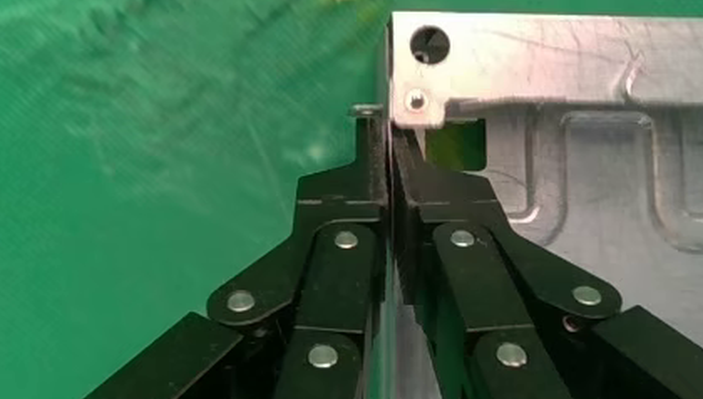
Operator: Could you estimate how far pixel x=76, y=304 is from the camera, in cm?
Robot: Maybe 19.3 centimeters.
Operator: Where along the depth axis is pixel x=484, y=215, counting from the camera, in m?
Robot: The depth is 0.126 meters.
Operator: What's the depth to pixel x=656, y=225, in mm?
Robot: Maybe 168 millimeters.
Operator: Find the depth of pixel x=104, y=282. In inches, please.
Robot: Somewhere near 7.6 inches.
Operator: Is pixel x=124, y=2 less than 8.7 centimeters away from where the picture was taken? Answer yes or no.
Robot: No.
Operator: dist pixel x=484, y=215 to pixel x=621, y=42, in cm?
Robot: That's roughly 6.4 centimeters.
